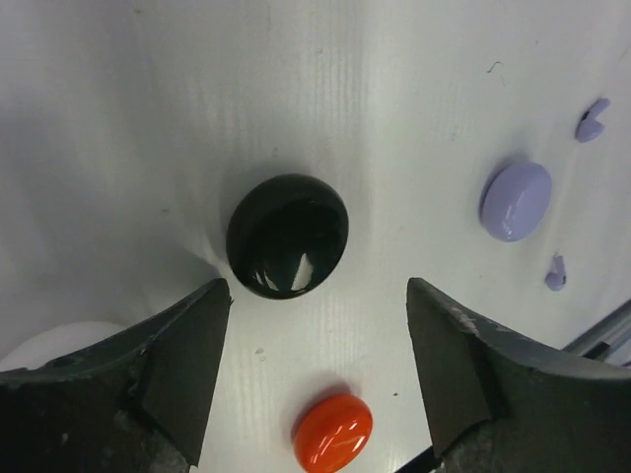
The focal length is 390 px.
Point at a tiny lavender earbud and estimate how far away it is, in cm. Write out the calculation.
Pixel: (590, 128)
Endpoints: (583, 142), (605, 98)
Size in pixels = sqrt((605 - 583)**2 + (142 - 98)**2) = 49 px
Real size ~ 3.4 cm
Depth = focal length * real size / size in pixels = 390 * 3.4 / 49 = 27.1 cm
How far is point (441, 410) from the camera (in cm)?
10.0
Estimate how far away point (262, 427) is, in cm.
19.8
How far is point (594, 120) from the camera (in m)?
0.252
